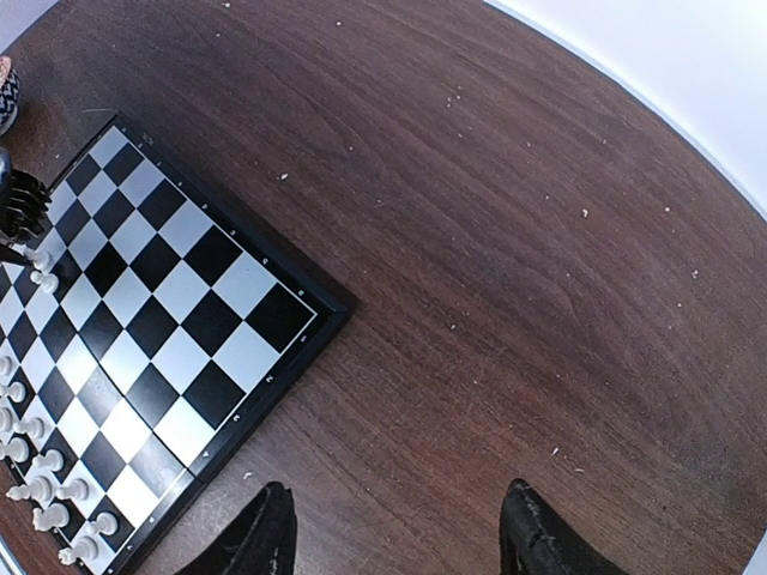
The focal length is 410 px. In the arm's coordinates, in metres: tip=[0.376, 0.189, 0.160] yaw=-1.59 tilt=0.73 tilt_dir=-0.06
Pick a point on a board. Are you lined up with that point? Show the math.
Board: at (176, 328)
Where the gripper would land, going straight down: (388, 451)
Gap right in the image ~ -0.134 m
Gap up in the image ~ 0.071 m
Image right, in the arm's axes = (cos(yaw), sin(yaw)) = (cos(-1.59), sin(-1.59)) = (-0.019, -1.000)
Image up, in the arm's axes = (-sin(yaw), cos(yaw)) = (1.000, -0.019)
Move = gap right * image right + gap up * image up = -0.134 * (-0.019, -1.000) + 0.071 * (1.000, -0.019) = (0.074, 0.133) m
New position = tip + move = (0.376, 0.189) + (0.074, 0.133) = (0.450, 0.322) m
Length of the move = sqrt(0.074**2 + 0.133**2) = 0.152 m
Lined up (within 0.02 m)? 0.152 >= 0.02, so no
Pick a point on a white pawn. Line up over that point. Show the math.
White pawn: at (86, 550)
Where the gripper would land, going straight down: (388, 451)
Gap right in the image ~ -0.207 m
Gap up in the image ~ -0.090 m
Image right, in the arm's axes = (cos(yaw), sin(yaw)) = (cos(-1.59), sin(-1.59)) = (-0.019, -1.000)
Image up, in the arm's axes = (-sin(yaw), cos(yaw)) = (1.000, -0.019)
Move = gap right * image right + gap up * image up = -0.207 * (-0.019, -1.000) + (-0.090) * (1.000, -0.019) = (-0.086, 0.209) m
New position = tip + move = (0.376, 0.189) + (-0.086, 0.209) = (0.290, 0.398) m
Length of the move = sqrt((-0.086)**2 + 0.209**2) = 0.226 m
Already lined up (within 0.02 m)? 0.226 >= 0.02, so no
